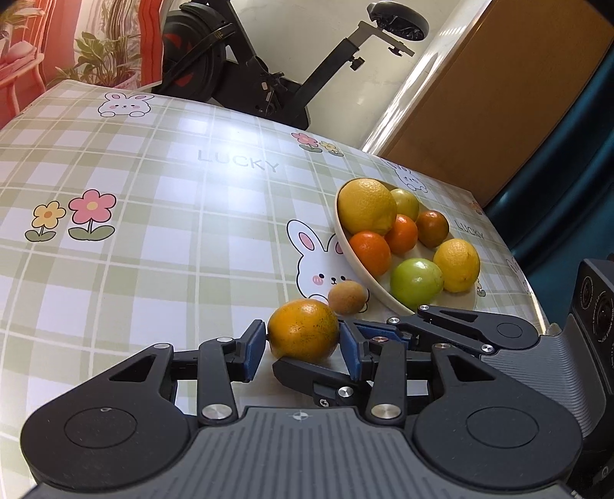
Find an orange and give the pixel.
[302, 335]
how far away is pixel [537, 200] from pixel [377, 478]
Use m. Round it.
0.75 m.
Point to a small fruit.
[347, 296]
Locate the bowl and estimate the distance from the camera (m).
[358, 265], 0.22 m
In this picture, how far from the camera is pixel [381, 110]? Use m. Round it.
1.08 m.
